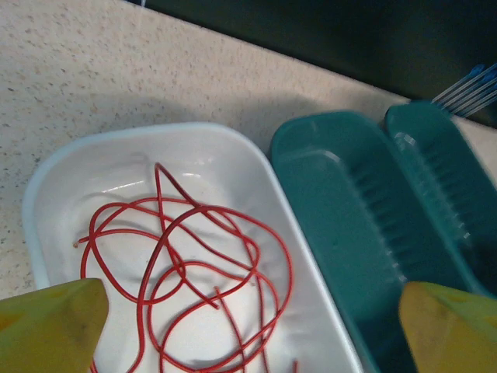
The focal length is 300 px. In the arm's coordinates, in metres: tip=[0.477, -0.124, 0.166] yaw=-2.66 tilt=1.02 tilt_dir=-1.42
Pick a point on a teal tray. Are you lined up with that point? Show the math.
Teal tray: pixel (373, 240)
Going straight down, the gripper lands at: (154, 318)
Gap right in the image ≈ 0.234 m
Gap up in the image ≈ 0.090 m
Image right, in the arm's axes = (cos(yaw), sin(yaw)) = (cos(-2.66), sin(-2.66)) = (-0.886, -0.463)
Image up, in the arm's axes = (-sin(yaw), cos(yaw)) = (0.463, -0.886)
Move = gap right × image right + gap up × image up = 0.234 × (-0.886, -0.463) + 0.090 × (0.463, -0.886) = (-0.166, -0.188) m
New position = tip + move = (0.477, -0.124) + (-0.166, -0.188) = (0.311, -0.312) m
Length of the move = √((-0.166)² + (-0.188)²) = 0.251 m
Lined up (within 0.02 m)? 0.251 ≥ 0.02, so no
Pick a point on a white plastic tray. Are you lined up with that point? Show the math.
White plastic tray: pixel (218, 165)
Going straight down, the gripper lands at: (154, 318)
Gap right in the image ≈ 0.032 m
Gap up in the image ≈ 0.122 m
Image right, in the arm's axes = (cos(yaw), sin(yaw)) = (cos(-2.66), sin(-2.66)) = (-0.886, -0.463)
Image up, in the arm's axes = (-sin(yaw), cos(yaw)) = (0.463, -0.886)
Move = gap right × image right + gap up × image up = 0.032 × (-0.886, -0.463) + 0.122 × (0.463, -0.886) = (0.028, -0.123) m
New position = tip + move = (0.477, -0.124) + (0.028, -0.123) = (0.505, -0.247) m
Length of the move = √(0.028² + (-0.123)²) = 0.126 m
Lined up (within 0.02 m)? 0.126 ≥ 0.02, so no
